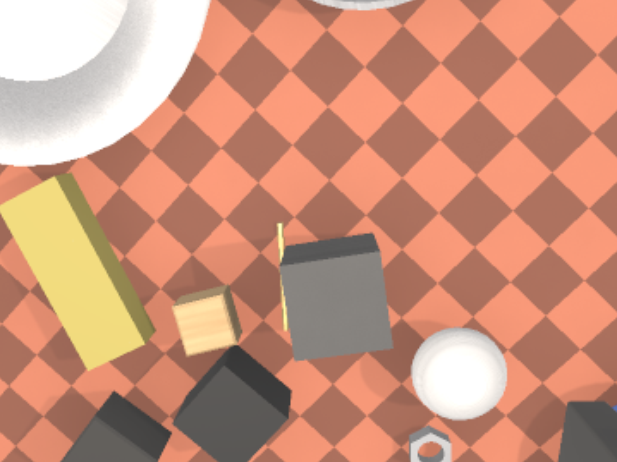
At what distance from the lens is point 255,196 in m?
0.378

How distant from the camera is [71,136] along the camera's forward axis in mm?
361

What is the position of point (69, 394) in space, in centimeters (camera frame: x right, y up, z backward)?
(-12.5, -8.5, -39.5)

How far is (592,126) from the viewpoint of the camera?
37.0 centimetres

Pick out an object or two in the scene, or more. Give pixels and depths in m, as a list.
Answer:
- cube (234, 409): 0.353 m
- nut (435, 461): 0.389 m
- block (207, 320): 0.361 m
- ball (459, 373): 0.345 m

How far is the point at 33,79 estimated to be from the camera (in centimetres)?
36.9

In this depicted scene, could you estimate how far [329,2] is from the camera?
13.41 inches

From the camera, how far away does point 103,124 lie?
0.360 metres

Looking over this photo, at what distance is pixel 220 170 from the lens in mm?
377

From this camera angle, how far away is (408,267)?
381 mm
